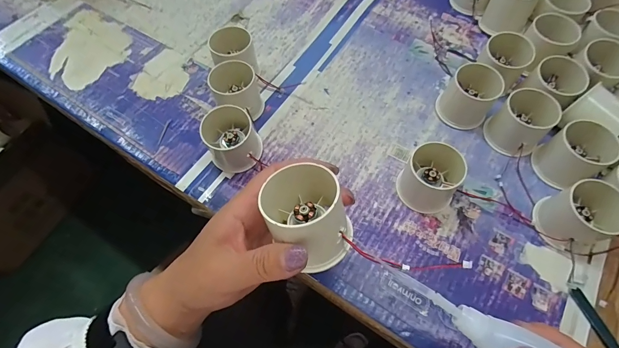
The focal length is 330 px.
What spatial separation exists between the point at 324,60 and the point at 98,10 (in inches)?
13.68

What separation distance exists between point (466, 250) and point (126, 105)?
414 mm

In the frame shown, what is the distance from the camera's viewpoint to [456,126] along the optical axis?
1.254 ft

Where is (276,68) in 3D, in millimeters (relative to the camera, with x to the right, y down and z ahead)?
(-42, -137, 429)

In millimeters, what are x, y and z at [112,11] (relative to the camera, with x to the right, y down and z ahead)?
(-288, -238, 484)

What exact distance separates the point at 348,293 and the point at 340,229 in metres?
0.12

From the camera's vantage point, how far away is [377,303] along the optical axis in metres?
0.29

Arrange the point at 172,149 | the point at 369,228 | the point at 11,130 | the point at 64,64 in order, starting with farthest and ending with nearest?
the point at 11,130
the point at 64,64
the point at 172,149
the point at 369,228

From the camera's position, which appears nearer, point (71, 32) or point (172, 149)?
point (172, 149)

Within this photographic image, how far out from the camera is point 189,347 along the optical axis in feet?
0.84

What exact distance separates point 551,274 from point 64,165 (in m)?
1.23

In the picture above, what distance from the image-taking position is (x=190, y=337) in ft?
0.84

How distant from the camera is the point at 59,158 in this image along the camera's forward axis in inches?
39.45

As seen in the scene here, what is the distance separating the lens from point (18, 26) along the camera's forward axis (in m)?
0.47

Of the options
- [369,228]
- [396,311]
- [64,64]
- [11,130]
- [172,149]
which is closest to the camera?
[396,311]

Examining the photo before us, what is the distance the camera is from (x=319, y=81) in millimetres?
416

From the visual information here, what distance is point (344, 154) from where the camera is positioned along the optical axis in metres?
0.37

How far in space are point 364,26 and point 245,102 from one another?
0.20 metres

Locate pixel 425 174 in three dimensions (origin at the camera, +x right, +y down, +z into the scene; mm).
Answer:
(112, 0, 322)

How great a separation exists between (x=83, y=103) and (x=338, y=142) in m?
0.32

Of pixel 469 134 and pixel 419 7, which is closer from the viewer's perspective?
pixel 469 134

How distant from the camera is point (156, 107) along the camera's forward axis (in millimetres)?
402

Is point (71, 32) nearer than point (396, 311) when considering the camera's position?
No
